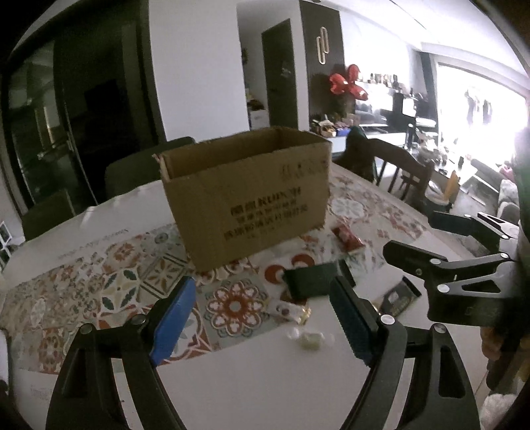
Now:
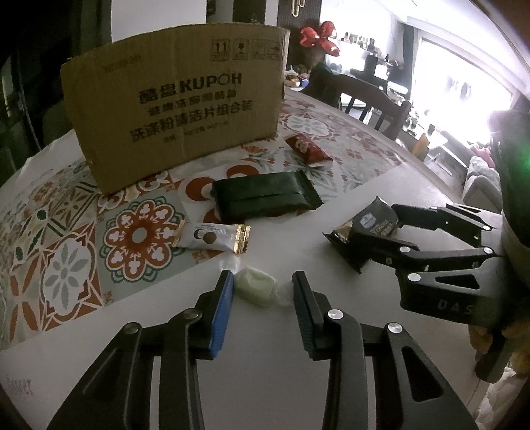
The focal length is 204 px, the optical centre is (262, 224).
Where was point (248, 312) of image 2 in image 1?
[309, 353]
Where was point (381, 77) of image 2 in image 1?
[409, 114]
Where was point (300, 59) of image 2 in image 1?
[333, 106]
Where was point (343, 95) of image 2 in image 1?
[376, 158]
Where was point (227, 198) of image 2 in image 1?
[296, 284]
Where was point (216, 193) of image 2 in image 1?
[286, 279]
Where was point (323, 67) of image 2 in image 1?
[357, 132]
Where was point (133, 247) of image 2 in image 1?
[232, 314]
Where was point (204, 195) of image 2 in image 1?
[278, 279]
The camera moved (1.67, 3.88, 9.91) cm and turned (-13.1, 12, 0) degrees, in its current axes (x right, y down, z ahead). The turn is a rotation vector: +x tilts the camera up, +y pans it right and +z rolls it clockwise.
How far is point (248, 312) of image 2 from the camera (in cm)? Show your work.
Same point in image 1: (309, 353)
Lens distortion: too large to triangulate
Depth by eye ~ 11.7 cm
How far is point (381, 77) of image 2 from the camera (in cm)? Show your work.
Same point in image 1: (409, 114)
Lens distortion: too large to triangulate
Depth by eye ~ 239.9 cm
